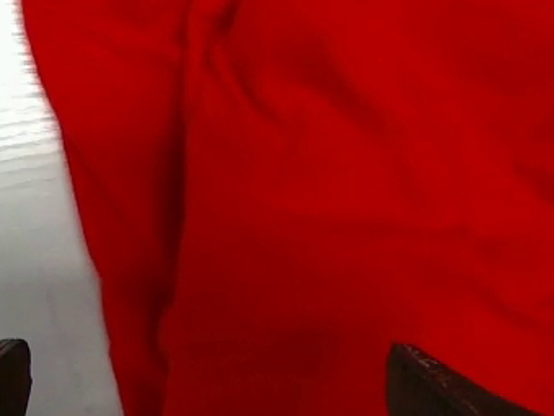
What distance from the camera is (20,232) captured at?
0.661 feet

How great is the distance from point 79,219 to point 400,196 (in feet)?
0.34

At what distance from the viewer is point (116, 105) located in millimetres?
200

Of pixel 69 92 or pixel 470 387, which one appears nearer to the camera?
pixel 470 387

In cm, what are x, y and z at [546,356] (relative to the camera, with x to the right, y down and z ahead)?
(9.6, 5.3, 23.0)

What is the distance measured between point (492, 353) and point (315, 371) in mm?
65

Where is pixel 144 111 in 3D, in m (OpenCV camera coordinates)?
(-0.042, -0.030, 0.202)

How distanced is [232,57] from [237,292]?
0.237 feet

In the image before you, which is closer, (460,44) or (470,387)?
(470,387)

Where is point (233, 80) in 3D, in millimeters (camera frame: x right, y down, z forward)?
(-14, -39, 202)

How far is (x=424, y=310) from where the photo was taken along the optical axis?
211mm

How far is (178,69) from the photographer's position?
204 millimetres

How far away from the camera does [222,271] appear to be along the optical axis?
7.69 inches

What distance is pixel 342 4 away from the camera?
0.20 m

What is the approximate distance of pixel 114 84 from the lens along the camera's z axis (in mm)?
200

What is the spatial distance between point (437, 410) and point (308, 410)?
103mm

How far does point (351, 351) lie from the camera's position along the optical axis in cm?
20.7

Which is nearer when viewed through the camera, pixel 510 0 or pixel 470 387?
pixel 470 387

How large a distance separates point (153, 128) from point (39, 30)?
44 millimetres

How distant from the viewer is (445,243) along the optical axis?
209 mm

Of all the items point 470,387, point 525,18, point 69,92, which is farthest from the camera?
point 525,18

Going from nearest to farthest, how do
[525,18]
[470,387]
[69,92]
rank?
[470,387]
[69,92]
[525,18]

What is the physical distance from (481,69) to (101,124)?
12.2 cm
